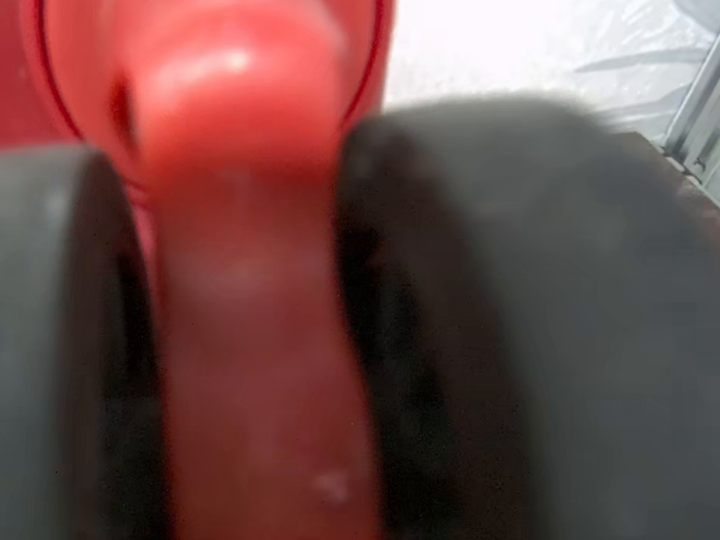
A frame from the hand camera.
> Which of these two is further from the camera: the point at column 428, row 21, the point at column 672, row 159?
The more distant is the point at column 672, row 159.
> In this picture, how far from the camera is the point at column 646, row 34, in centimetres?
53.8 centimetres, roughly.
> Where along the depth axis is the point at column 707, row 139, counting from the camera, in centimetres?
Roughly 57.6 centimetres from the viewpoint.
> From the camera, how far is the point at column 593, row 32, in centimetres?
The camera is 52.7 centimetres from the point at column 593, row 32.
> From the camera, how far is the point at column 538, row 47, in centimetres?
Close to 52.3 centimetres.
